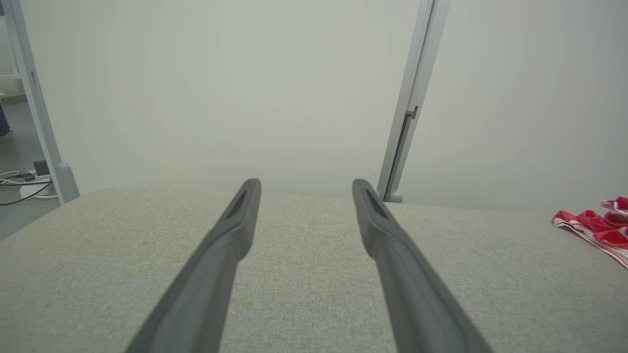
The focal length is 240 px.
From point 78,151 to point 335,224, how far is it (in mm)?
865

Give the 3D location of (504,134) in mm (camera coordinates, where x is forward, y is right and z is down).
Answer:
(675, 536, -90)

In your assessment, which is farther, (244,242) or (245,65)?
(245,65)

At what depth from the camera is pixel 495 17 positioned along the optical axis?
1.845 ft

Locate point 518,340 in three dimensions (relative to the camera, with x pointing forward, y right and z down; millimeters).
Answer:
(209, 186, 160)

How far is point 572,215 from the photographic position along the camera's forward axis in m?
0.430

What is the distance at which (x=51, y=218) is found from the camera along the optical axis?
33.2 centimetres

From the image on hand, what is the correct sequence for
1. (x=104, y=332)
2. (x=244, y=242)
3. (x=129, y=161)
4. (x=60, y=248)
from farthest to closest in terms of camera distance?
(x=129, y=161) > (x=60, y=248) > (x=104, y=332) > (x=244, y=242)

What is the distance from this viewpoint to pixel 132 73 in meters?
0.631

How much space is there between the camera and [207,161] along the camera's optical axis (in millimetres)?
728

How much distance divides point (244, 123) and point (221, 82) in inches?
4.76

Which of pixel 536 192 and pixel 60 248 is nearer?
pixel 60 248

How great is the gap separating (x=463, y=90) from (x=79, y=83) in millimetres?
1045

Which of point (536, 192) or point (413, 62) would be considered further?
point (536, 192)

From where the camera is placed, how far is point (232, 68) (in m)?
0.622

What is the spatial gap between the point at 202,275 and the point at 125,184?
91.7 cm

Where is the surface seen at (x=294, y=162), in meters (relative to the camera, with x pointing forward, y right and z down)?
(0.721, -0.060, -0.011)

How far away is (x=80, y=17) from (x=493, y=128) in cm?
113.0

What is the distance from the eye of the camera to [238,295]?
0.231m

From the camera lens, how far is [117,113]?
0.676m

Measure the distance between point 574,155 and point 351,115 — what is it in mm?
686

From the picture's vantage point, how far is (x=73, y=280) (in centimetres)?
23.0

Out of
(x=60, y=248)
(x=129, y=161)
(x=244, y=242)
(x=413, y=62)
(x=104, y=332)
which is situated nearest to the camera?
(x=244, y=242)
